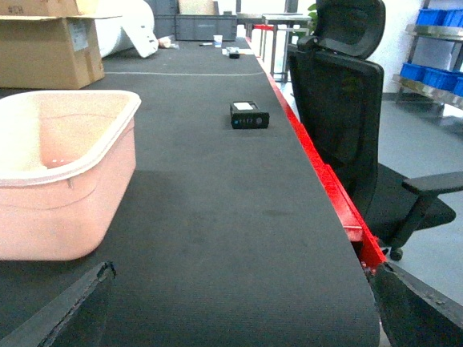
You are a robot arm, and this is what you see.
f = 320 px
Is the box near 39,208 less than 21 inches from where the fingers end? yes
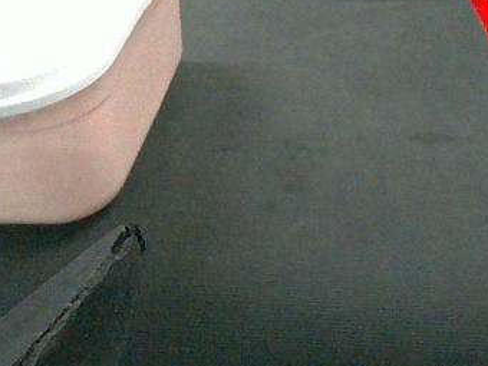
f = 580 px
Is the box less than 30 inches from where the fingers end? yes
